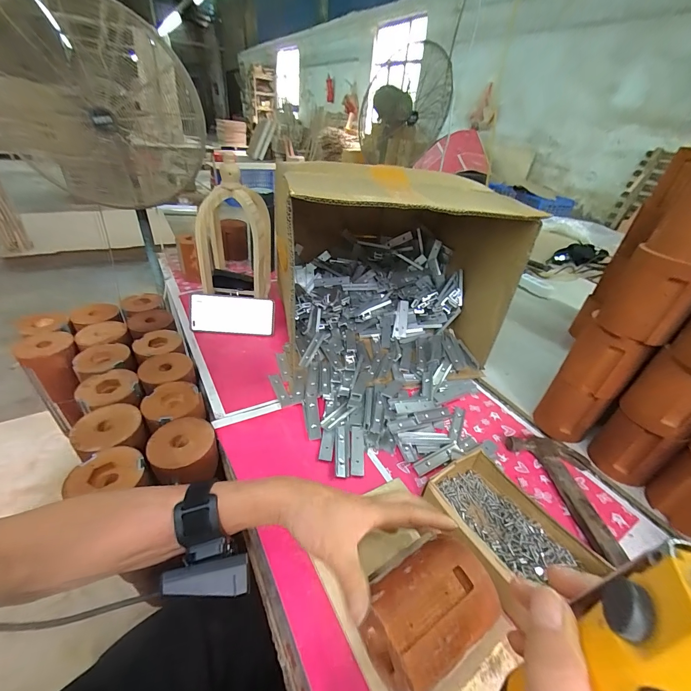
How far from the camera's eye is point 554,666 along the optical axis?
0.411 feet

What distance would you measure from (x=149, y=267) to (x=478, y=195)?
2500 millimetres

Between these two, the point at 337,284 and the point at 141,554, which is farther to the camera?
the point at 337,284

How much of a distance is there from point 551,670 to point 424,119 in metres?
2.151

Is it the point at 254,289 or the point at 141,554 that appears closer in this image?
the point at 141,554

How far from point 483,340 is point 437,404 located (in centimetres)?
15.8

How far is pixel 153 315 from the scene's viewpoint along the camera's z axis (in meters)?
0.659

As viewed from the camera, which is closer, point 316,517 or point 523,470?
point 316,517

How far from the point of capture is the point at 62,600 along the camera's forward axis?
0.508 m

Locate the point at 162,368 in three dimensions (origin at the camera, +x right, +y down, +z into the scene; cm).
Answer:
(-29.4, 3.7, 52.8)

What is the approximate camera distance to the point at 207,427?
439mm

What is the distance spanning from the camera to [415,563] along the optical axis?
28.9 cm

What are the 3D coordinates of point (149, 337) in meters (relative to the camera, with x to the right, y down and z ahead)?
(-0.354, -0.015, 0.594)

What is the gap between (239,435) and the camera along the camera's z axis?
0.471 metres

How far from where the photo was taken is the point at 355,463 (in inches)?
17.64

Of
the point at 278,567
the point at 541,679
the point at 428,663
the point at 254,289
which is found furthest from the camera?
the point at 254,289

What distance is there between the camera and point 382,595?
263mm

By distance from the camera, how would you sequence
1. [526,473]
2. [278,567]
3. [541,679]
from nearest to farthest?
[541,679], [278,567], [526,473]

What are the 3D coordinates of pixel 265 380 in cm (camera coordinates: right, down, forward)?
(-13.6, 6.0, 56.0)

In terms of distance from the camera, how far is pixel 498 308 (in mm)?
567

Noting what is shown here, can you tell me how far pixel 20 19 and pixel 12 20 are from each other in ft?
0.114

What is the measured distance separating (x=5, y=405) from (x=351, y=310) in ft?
5.247

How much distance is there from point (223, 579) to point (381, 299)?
575mm
